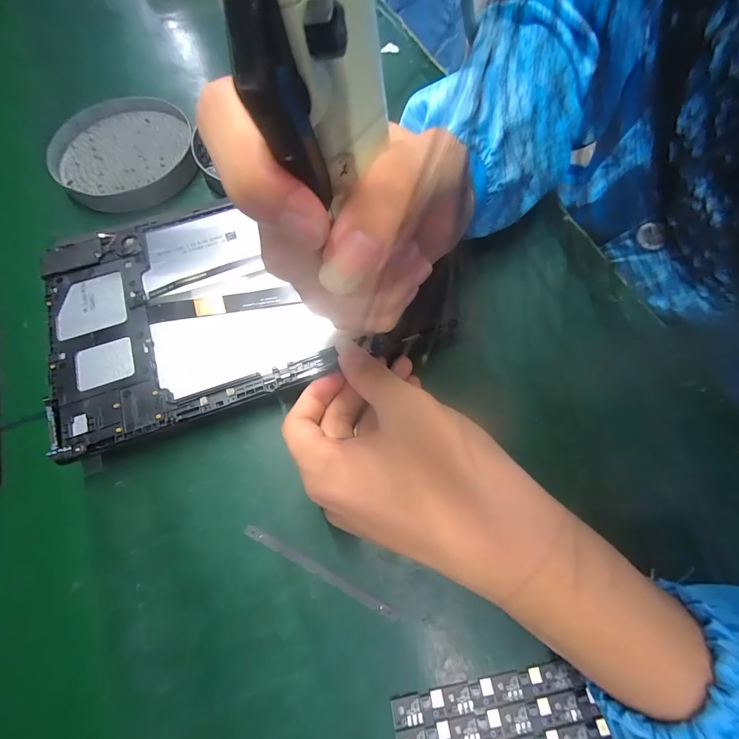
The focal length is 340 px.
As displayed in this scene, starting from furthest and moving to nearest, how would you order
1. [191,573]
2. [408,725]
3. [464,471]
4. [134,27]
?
[134,27] → [191,573] → [408,725] → [464,471]

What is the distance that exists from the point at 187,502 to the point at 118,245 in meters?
0.179

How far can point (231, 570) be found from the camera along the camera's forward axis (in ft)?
0.615

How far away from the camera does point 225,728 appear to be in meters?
0.164

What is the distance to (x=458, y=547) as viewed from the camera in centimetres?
12.5

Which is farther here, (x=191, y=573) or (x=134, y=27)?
(x=134, y=27)

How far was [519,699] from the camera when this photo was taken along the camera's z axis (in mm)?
164

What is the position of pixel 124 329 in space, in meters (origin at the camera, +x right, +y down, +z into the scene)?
(-0.154, -0.025, 0.212)

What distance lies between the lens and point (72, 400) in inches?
7.68

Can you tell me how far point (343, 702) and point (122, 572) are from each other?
137 millimetres

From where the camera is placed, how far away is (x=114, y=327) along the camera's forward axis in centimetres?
21.3

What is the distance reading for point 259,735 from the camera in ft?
0.535

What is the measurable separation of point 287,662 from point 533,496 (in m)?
0.154

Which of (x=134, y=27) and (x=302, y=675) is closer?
(x=302, y=675)

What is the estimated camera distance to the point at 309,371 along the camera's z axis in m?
0.203

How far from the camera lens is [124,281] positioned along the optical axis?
0.223 metres

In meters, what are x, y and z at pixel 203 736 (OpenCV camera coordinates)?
(-0.080, 0.177, 0.163)

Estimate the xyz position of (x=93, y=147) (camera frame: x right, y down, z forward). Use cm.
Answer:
(-24.2, -19.4, 29.5)

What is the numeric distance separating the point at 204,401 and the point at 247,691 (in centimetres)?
14.9

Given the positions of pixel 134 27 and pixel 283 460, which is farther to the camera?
pixel 134 27

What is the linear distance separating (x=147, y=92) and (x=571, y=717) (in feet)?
1.945

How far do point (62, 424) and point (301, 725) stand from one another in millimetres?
201

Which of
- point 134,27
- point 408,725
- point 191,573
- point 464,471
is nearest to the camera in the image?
point 464,471
